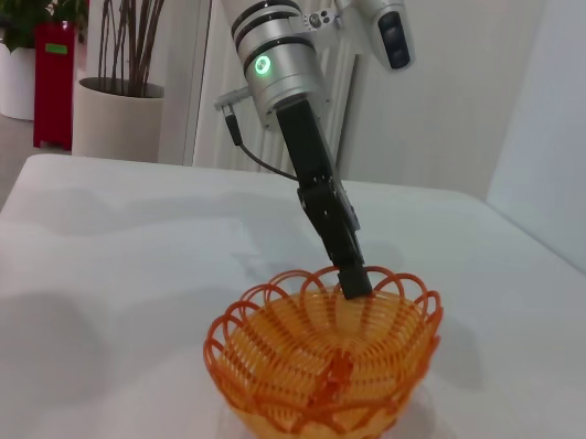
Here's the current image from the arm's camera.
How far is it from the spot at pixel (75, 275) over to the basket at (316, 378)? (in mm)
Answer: roughly 243 mm
